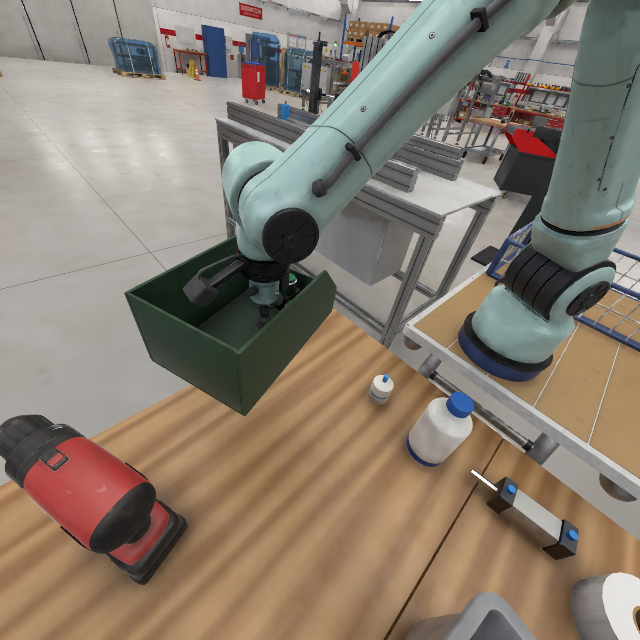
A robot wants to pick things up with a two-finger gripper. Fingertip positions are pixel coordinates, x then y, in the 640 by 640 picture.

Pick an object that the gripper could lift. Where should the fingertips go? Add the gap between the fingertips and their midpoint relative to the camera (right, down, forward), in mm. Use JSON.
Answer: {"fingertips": [[517, 535], [523, 489]], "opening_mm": 83, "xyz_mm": [332, 317, 480]}

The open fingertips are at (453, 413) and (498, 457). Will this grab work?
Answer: No

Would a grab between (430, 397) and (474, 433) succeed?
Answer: Yes

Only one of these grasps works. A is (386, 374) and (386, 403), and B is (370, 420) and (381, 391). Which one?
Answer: A

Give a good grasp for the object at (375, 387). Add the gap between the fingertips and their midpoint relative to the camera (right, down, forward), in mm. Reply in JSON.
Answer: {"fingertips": [[366, 379], [397, 396]], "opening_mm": 70, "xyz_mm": [126, 139, 596]}

